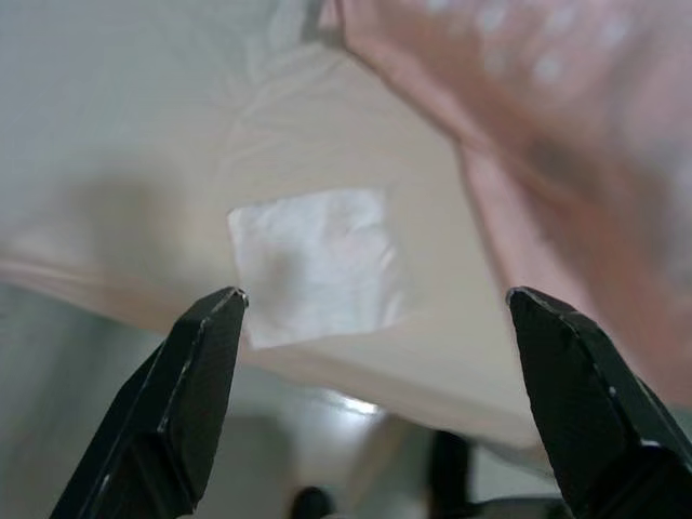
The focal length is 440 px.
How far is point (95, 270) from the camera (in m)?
0.308
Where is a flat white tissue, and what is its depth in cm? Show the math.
Position in the image: (314, 266)
Edges: (242, 281), (395, 252)
Size in pixels = √((395 − 242)² + (281 − 252)²) = 156 px
Physical size ≈ 9.8 cm
Distance from the camera = focal length × physical size / size in pixels = 440 × 9.8 / 156 = 27.6 cm
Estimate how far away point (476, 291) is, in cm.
27.8
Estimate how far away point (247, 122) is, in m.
0.295
